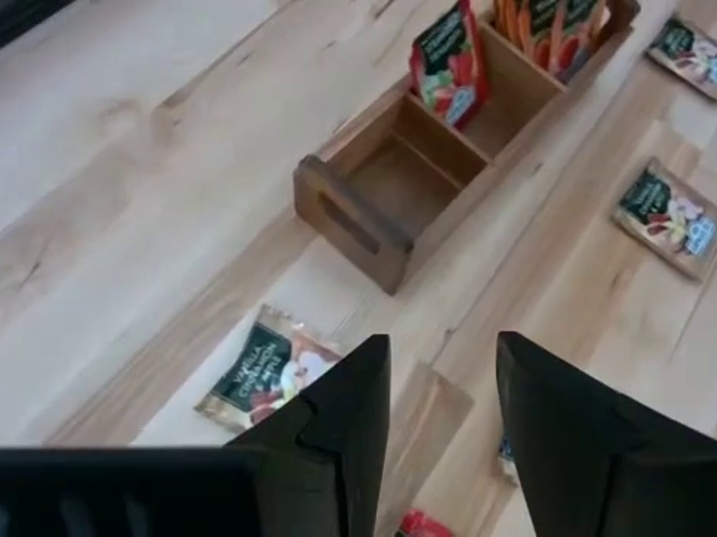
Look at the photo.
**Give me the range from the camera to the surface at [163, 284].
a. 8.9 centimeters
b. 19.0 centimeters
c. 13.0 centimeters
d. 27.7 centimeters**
d

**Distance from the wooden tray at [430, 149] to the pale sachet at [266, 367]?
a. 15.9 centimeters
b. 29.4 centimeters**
a

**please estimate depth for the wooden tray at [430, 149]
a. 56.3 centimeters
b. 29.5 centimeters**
b

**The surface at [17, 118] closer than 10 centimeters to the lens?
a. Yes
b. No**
b

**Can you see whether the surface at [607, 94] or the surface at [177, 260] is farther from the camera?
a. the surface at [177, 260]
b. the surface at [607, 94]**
b

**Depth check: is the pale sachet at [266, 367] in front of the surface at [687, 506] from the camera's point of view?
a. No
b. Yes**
a

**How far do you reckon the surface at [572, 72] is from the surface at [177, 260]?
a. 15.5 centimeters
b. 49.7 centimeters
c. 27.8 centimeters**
c

